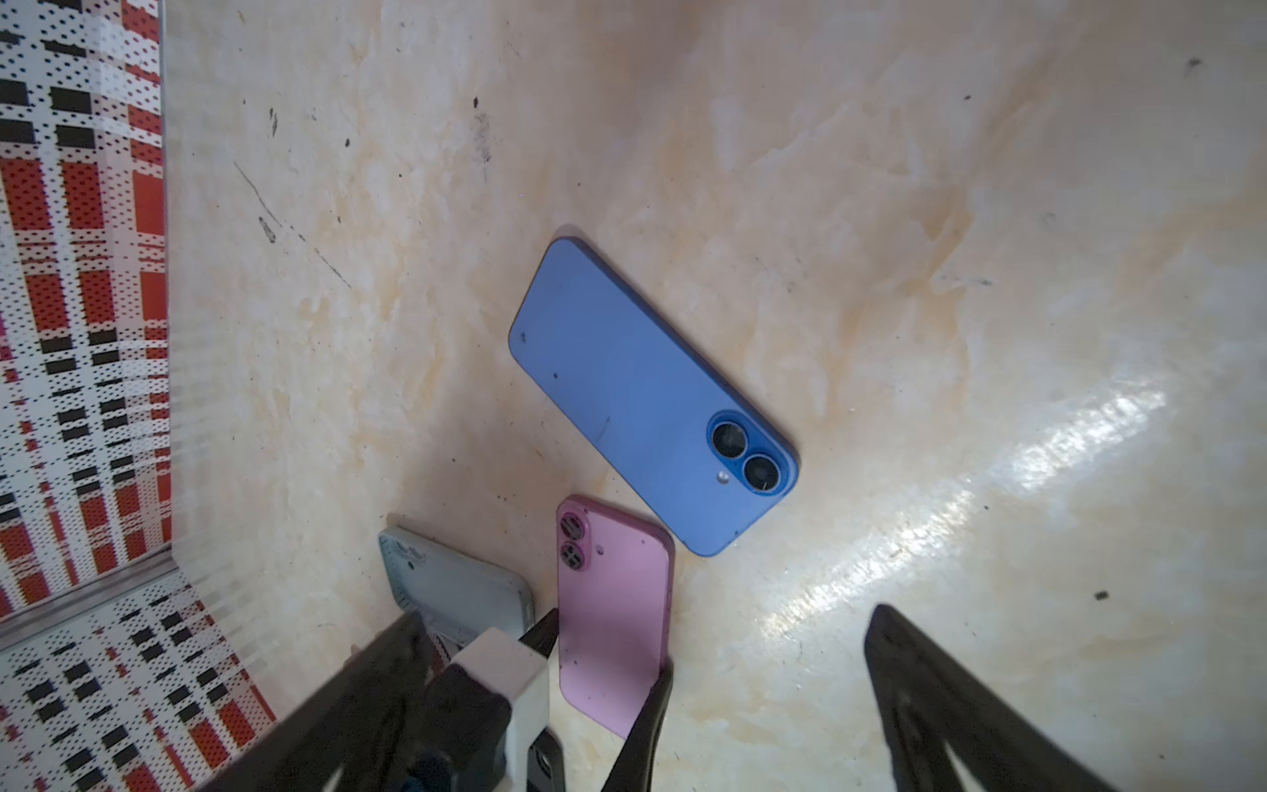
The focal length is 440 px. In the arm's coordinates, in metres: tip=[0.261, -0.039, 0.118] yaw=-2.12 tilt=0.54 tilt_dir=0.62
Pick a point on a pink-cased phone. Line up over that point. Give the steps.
Pink-cased phone: pixel (614, 548)
Where the gripper would land: (756, 460)
Gap right in the picture ≈ -0.072 m
Gap up in the picture ≈ -0.064 m
Picture right, in the arm's axes = (cos(yaw), sin(yaw)) = (cos(-2.12), sin(-2.12)) = (-0.522, -0.853)
Picture up, in the arm's axes = (-sin(yaw), cos(yaw)) = (0.853, -0.522)
Move = gap right × picture right + gap up × picture up = -0.072 × (-0.522, -0.853) + (-0.064) × (0.853, -0.522) = (-0.017, 0.095) m
Target = tip + move = (0.261, -0.039) + (-0.017, 0.095) = (0.244, 0.056) m
Distance to move = √((-0.017)² + 0.095²) = 0.097 m
Lined up before the move (within 0.02 m)? 0.097 ≥ 0.02, so no
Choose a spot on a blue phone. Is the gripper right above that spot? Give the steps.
Blue phone: pixel (706, 460)
Where the gripper would land: (756, 460)
Gap right in the picture ≈ -0.022 m
Gap up in the picture ≈ -0.006 m
Picture right, in the arm's axes = (cos(yaw), sin(yaw)) = (cos(-2.12), sin(-2.12)) = (-0.522, -0.853)
Picture up, in the arm's axes = (-sin(yaw), cos(yaw)) = (0.853, -0.522)
Move = gap right × picture right + gap up × picture up = -0.022 × (-0.522, -0.853) + (-0.006) × (0.853, -0.522) = (0.006, 0.022) m
Target = tip + move = (0.261, -0.039) + (0.006, 0.022) = (0.267, -0.017) m
Distance to move = √(0.006² + 0.022²) = 0.023 m
Lined up (within 0.02 m)? 0.023 ≥ 0.02, so no
